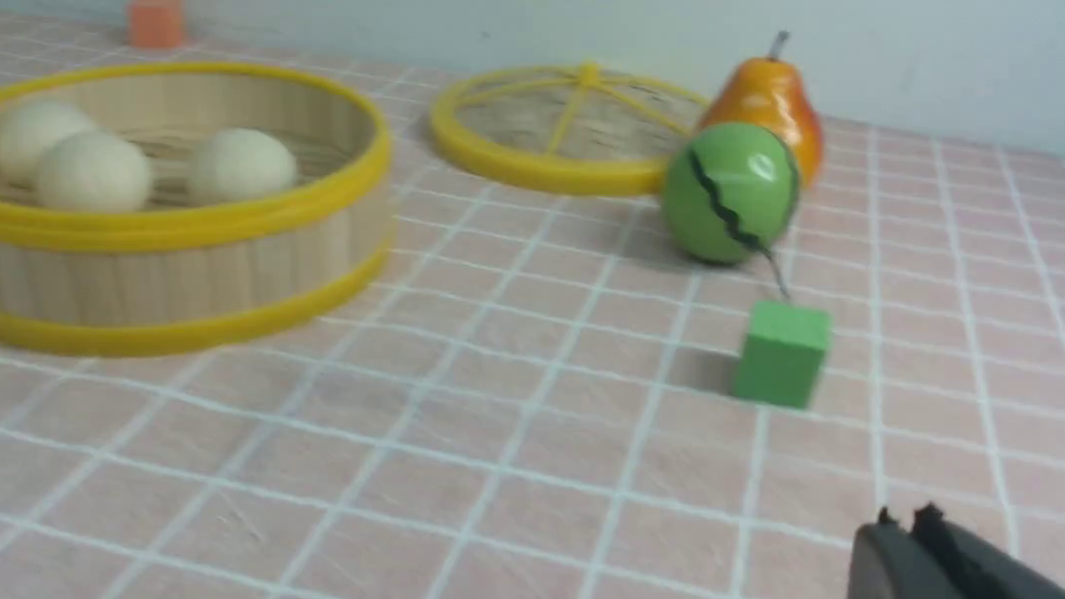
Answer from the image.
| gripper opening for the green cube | 3cm |
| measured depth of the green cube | 38cm |
